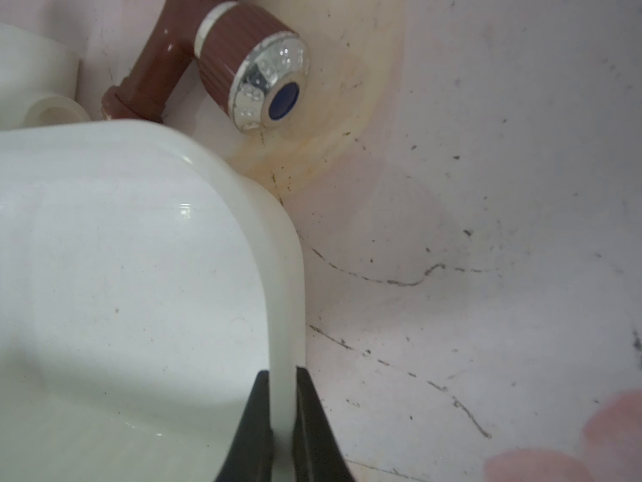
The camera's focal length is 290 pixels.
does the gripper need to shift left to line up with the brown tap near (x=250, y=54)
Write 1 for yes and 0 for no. 1
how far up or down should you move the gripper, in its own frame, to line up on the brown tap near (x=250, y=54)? 91 mm up
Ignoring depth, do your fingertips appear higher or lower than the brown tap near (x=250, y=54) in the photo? lower
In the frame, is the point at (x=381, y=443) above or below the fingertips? below
